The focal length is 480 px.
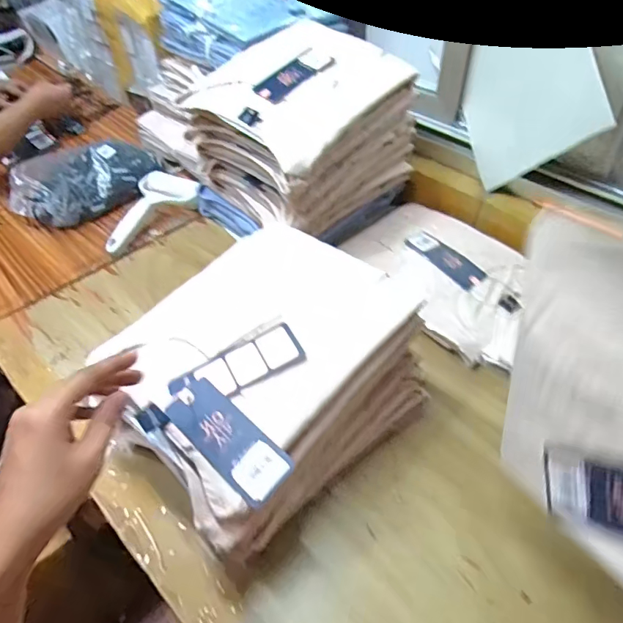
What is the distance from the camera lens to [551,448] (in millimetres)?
353

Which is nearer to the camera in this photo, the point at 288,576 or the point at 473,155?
the point at 288,576

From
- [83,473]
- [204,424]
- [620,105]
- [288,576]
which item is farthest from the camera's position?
[620,105]

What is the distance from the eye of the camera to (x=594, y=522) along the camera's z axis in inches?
12.33

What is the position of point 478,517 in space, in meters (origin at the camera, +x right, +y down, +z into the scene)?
(0.161, 0.198, 0.463)

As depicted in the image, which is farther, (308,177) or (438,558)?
(308,177)

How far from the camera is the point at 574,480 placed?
13.04 inches

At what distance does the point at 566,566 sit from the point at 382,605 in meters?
0.17

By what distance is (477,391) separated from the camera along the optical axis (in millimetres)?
555

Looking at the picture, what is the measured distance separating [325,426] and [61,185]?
0.61 metres

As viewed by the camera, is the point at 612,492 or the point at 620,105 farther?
the point at 620,105

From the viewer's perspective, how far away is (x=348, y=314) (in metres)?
0.46

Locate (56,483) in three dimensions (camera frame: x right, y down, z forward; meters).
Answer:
(-0.144, 0.097, 0.273)

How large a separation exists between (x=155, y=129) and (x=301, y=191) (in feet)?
1.64

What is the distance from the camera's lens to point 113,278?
0.71 meters

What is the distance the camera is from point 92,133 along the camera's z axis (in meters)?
1.05

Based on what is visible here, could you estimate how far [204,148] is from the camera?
27.47 inches

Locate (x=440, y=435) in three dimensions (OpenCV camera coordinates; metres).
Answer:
(0.138, 0.133, 0.517)

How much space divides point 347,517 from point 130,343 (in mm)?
271

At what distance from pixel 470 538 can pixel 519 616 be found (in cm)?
6.9

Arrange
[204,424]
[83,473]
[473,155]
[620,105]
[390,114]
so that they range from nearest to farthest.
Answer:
[83,473] → [204,424] → [620,105] → [390,114] → [473,155]

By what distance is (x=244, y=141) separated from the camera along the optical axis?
2.043ft

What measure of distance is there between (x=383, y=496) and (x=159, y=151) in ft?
2.42
